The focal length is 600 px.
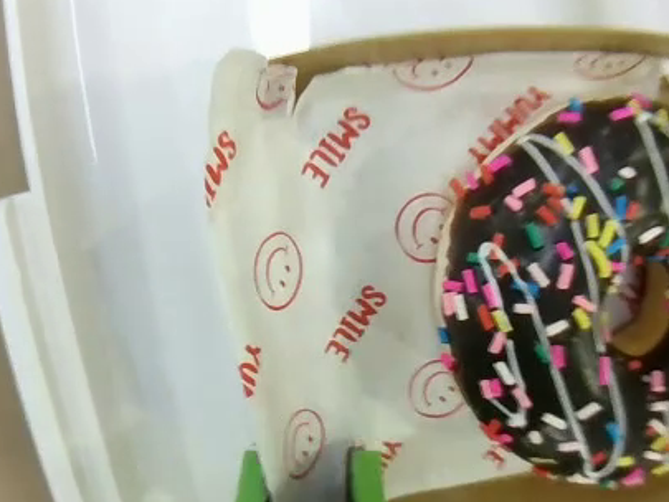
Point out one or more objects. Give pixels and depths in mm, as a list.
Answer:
- donut [532,306]: 119 mm
- liner [316,240]: 147 mm

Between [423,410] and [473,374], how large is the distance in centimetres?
3.5

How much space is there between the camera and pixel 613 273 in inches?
4.65

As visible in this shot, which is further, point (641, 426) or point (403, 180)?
point (403, 180)

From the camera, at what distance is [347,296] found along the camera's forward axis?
152 millimetres

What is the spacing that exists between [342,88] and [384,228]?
36 millimetres

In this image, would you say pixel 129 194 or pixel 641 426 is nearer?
pixel 641 426

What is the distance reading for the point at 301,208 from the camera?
14.3 cm

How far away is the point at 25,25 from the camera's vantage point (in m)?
0.129

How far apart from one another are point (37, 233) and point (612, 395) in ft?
0.459

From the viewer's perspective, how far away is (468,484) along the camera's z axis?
0.539ft

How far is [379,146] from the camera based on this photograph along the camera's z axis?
5.69 inches

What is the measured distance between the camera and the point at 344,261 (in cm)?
15.0

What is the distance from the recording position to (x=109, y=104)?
0.141 m

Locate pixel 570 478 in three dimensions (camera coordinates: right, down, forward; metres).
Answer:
(0.059, 0.054, 0.132)

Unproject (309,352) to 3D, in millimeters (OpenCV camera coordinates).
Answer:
(-6, 25, 147)

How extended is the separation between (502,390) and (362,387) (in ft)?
0.142
